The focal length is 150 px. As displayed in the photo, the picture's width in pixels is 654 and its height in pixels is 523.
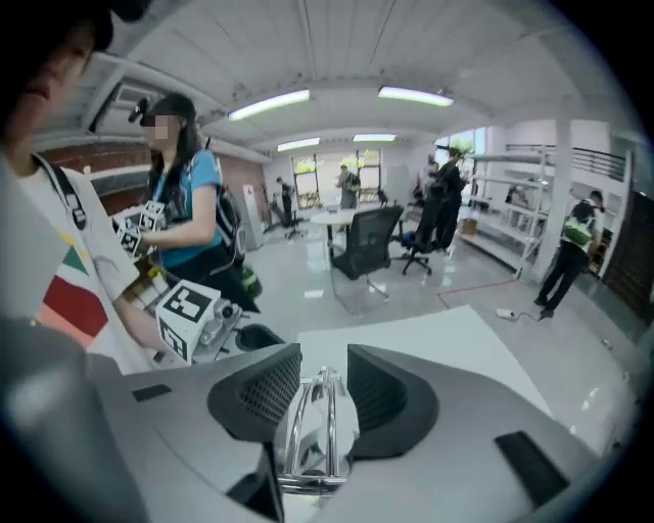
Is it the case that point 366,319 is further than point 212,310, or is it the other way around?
point 366,319

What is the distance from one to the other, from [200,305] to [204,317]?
0.02 metres

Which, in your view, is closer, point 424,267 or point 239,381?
point 239,381

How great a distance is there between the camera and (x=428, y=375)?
5.3 centimetres

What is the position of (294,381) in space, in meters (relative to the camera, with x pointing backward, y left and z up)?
(-0.095, 0.021, -0.080)

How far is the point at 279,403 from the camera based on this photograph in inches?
3.02

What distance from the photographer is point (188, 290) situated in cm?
18.8

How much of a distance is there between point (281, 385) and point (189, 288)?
216 mm

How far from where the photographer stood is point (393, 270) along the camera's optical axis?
79.20 inches

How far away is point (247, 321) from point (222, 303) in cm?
4.8

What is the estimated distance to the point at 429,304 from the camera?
141.8cm

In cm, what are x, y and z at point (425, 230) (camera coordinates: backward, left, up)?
(-157.9, -116.9, 44.8)

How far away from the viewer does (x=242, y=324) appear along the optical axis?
0.21 m

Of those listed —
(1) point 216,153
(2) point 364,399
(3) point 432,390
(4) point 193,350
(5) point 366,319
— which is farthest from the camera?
(1) point 216,153

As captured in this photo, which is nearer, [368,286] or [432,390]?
[432,390]

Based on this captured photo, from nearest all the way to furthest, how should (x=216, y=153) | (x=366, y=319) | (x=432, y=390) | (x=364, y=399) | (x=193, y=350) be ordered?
(x=432, y=390)
(x=364, y=399)
(x=193, y=350)
(x=366, y=319)
(x=216, y=153)

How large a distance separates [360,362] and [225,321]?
0.20 m

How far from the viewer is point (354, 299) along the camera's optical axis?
5.396 ft

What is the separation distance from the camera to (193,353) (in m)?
0.14

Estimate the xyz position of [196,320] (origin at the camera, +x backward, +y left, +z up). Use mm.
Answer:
(-159, 164, -66)

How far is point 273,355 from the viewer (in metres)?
0.08

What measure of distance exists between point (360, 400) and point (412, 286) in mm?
1905

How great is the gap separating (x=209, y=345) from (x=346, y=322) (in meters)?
1.35
